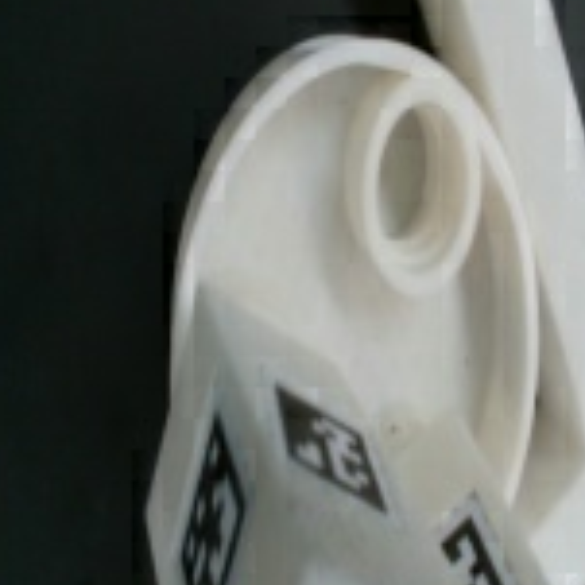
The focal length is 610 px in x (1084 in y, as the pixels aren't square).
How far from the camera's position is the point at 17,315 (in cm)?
17.5

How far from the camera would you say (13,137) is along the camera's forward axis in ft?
0.56

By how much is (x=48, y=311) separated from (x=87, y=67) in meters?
0.04

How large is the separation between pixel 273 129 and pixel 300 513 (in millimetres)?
87

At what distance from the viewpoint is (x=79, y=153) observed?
0.17 meters

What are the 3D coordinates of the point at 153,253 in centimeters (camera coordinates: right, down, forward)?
(-4.0, -0.6, 17.9)

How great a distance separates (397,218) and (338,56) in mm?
44

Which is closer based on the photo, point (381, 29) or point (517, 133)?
point (517, 133)

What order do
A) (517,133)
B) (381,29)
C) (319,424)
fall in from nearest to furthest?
(319,424) → (517,133) → (381,29)

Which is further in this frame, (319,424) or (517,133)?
(517,133)

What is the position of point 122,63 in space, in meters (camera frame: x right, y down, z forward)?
(-0.047, -0.035, 0.172)

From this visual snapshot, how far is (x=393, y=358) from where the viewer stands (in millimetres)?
187

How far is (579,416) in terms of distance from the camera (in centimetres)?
18.0

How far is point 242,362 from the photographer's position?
0.394 ft

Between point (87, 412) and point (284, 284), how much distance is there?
0.201ft

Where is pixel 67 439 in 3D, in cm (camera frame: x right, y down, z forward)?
(-6.5, 2.4, 18.2)

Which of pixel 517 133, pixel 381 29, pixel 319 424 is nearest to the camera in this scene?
pixel 319 424

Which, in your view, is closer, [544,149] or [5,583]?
[544,149]

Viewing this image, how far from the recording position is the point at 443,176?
172mm

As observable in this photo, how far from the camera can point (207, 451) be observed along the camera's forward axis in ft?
0.40

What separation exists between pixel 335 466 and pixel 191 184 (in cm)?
8.6

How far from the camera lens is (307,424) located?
0.12m

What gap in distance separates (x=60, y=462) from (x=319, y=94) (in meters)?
0.10
